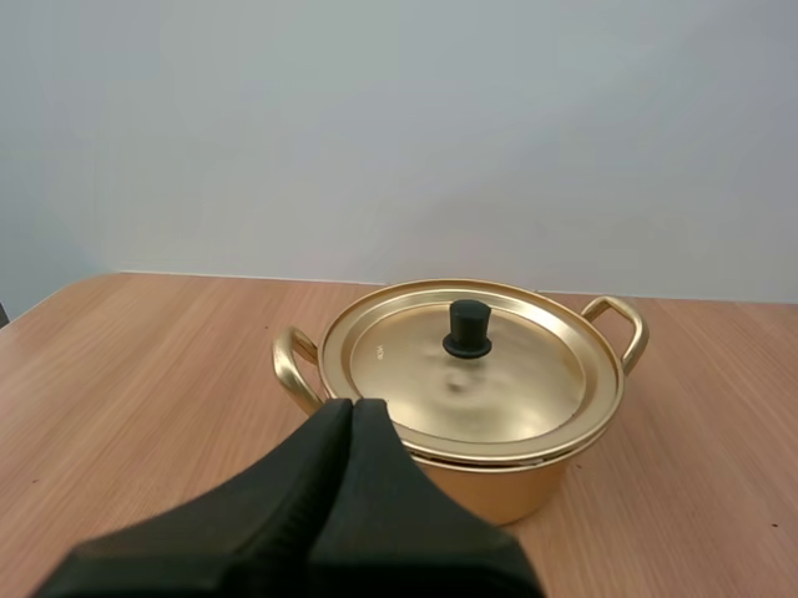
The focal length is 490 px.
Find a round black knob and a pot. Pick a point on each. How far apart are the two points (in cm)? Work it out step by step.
Round black knob: at (466, 341), depth ~ 26.7 cm
Pot: at (500, 380), depth ~ 25.2 cm
Gap across the image ~ 2.4 cm
Depth gap = 26.7 - 25.2 = 1.5 cm
Total distance = sqrt(gap across the image**2 + depth gap**2) = sqrt(2.4**2 + 1.5**2) = 2.8 cm
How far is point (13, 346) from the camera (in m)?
0.39
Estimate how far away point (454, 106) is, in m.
0.42
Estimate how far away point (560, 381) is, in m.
0.26
